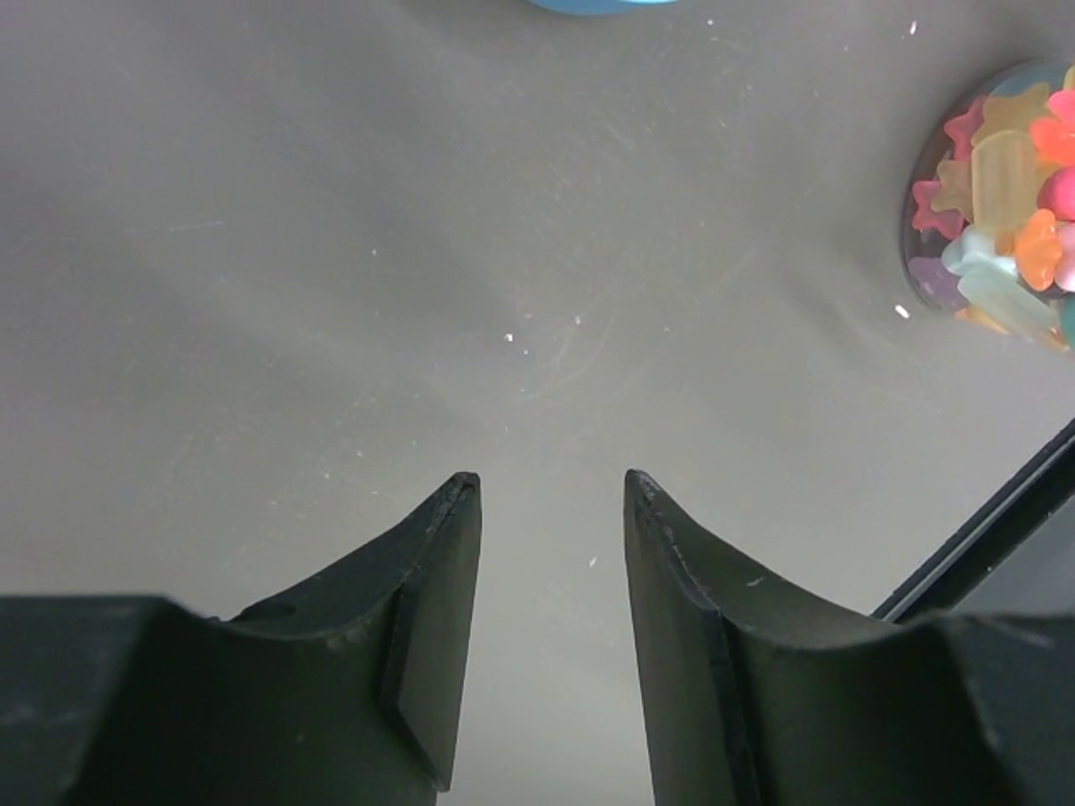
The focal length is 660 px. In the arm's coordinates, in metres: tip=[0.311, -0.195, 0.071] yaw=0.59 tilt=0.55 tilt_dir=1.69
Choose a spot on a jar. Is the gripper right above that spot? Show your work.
Jar: at (991, 197)
Spot straight below the gripper: (501, 398)
Gap right in the image ≈ 0.141 m
Gap up in the image ≈ 0.057 m
Image right, in the arm's axes = (cos(yaw), sin(yaw)) = (cos(0.59), sin(0.59)) = (0.831, 0.556)
Image up, in the arm's axes = (-sin(yaw), cos(yaw)) = (-0.556, 0.831)
Move = gap right × image right + gap up × image up = 0.141 × (0.831, 0.556) + 0.057 × (-0.556, 0.831) = (0.085, 0.126) m
Target = tip + move = (0.311, -0.195) + (0.085, 0.126) = (0.396, -0.069) m
Length of the move = √(0.085² + 0.126²) = 0.152 m
Lined up (within 0.02 m)? 0.152 ≥ 0.02, so no
